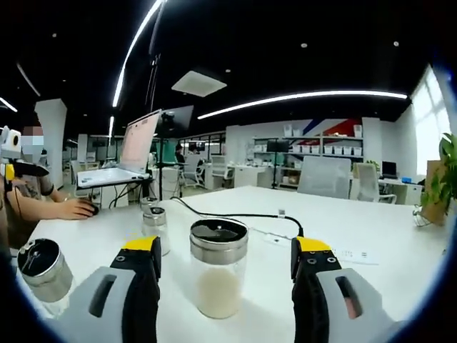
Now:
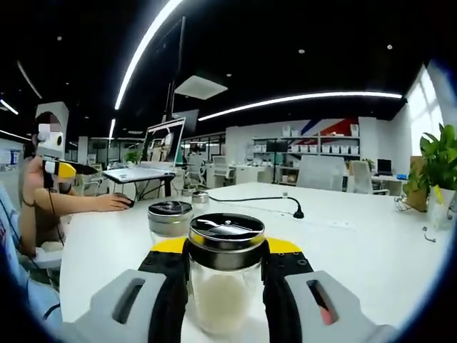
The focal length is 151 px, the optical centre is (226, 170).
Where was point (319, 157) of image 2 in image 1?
[322, 158]
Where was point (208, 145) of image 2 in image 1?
[207, 144]
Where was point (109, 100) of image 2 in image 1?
[107, 97]
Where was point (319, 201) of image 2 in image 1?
[325, 214]
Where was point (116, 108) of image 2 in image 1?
[114, 105]
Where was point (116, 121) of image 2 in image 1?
[115, 118]
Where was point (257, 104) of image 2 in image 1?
[258, 102]
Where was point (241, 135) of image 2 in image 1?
[242, 134]
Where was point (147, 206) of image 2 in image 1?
[114, 213]
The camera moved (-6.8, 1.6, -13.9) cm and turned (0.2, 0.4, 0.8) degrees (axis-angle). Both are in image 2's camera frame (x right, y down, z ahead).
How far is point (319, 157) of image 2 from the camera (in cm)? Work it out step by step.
In image 1: (322, 158)
Lens distortion: too large to triangulate
Depth by eye ~ 125.4 cm
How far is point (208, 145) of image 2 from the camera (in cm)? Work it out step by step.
In image 1: (207, 144)
Lens distortion: small
Corrected for the turn = (207, 144) rotated by (-0.2, -0.4, -0.8) degrees = (206, 145)
Parallax in x = 206 - 208 = -2 px, too small to triangulate
Depth by eye ~ 584.2 cm
